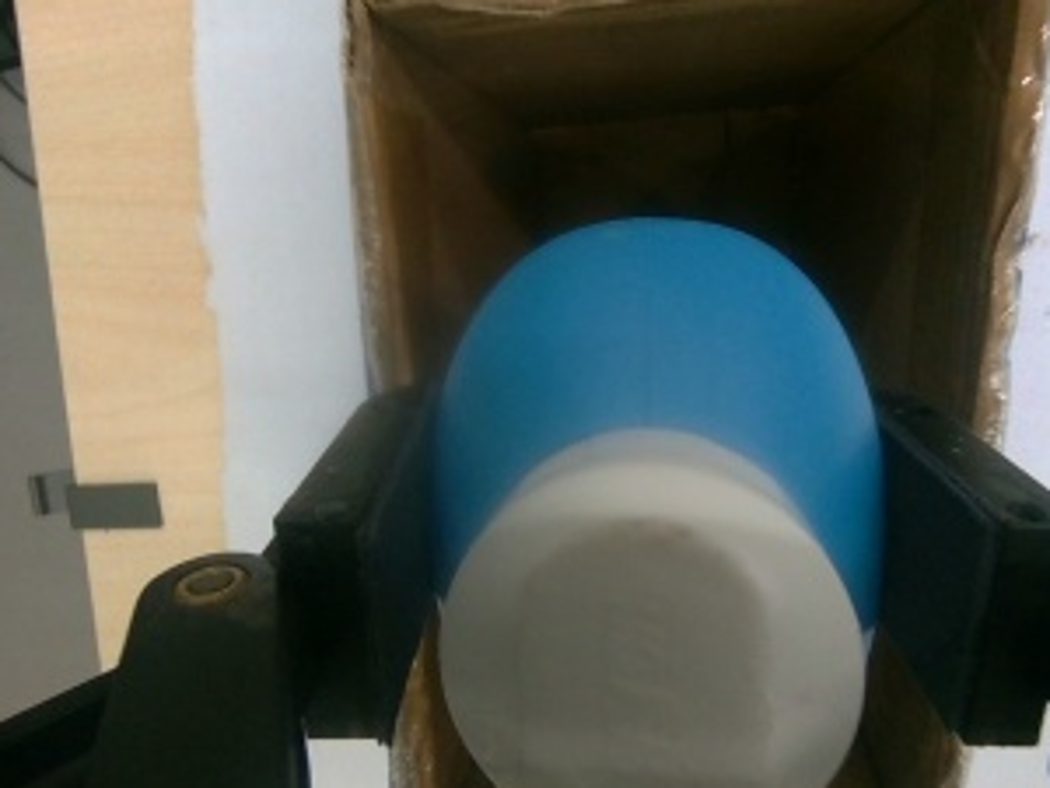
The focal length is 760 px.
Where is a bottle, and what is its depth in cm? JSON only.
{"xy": [656, 481], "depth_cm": 6.7}
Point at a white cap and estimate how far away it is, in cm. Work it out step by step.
Location: (652, 656)
Edge pixels: (442, 618), (855, 618)
Span in pixels = 855 − 442 = 413 px
Real span ≈ 3.7 cm
Depth = focal length × real span ÷ span in pixels = 760 × 3.7 ÷ 413 = 6.8 cm
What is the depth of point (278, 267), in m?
0.302
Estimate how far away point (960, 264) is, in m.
0.116
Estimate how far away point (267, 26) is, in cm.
29.1
